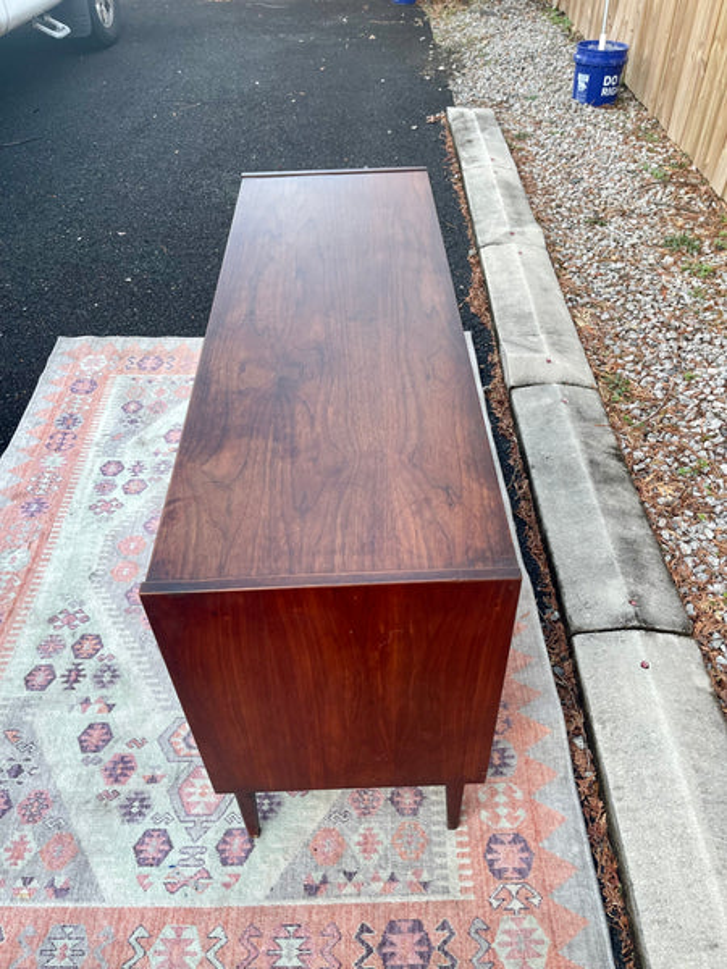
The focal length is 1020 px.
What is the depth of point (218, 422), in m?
2.02
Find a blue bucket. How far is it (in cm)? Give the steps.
Location: (598, 71)
Opposite edges: (588, 104), (608, 41)
Size in the image = sqrt((608 - 588)^2 + (104 - 41)^2) = 66 px
Real size: about 32.0 cm
Depth = focal length * real size / size in the image = 1020 * 32.0 / 66 = 494.5 cm
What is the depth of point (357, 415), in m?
2.03
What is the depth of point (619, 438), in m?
2.98
